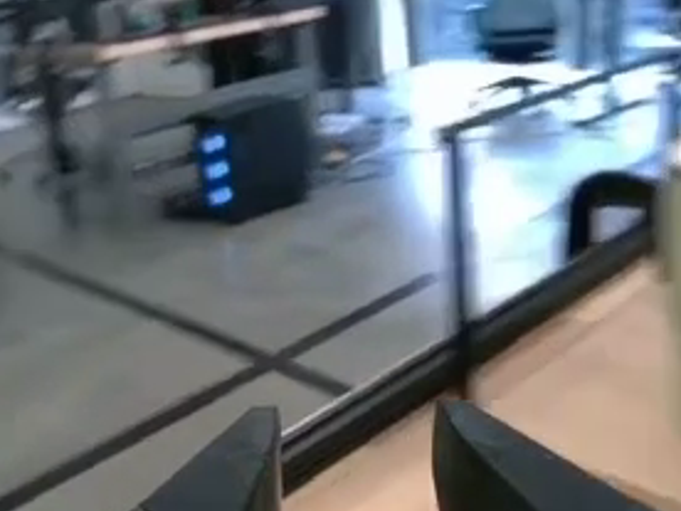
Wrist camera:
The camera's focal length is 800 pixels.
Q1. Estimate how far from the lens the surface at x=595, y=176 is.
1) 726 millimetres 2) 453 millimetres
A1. 1)

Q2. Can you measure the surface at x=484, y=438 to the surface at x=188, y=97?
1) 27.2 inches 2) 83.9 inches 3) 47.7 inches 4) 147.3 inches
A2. 4)

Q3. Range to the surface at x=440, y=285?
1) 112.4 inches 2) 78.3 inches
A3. 1)

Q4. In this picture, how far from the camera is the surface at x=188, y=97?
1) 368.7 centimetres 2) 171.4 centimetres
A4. 1)

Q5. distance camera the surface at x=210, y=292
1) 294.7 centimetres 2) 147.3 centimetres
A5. 1)

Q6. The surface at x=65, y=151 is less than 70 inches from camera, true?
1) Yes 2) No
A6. 2)

